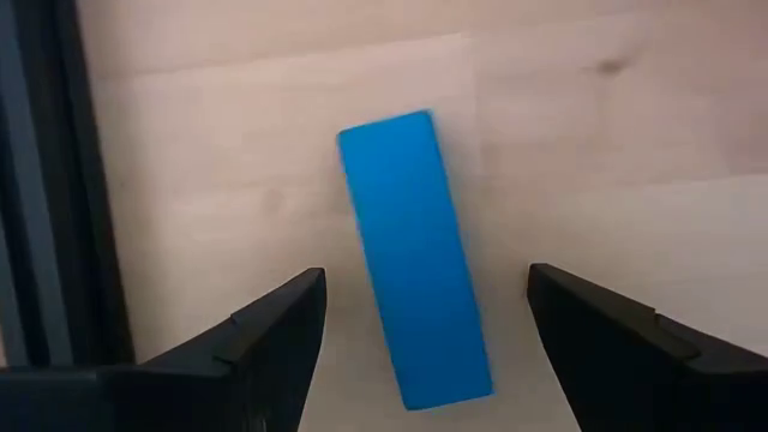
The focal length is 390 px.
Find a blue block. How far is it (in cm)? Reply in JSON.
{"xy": [414, 257], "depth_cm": 9.6}
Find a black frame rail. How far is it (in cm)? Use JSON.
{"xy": [54, 180], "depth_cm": 10.1}
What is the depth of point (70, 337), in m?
0.101
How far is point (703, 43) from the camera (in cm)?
10.2
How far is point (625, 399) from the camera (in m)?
0.068
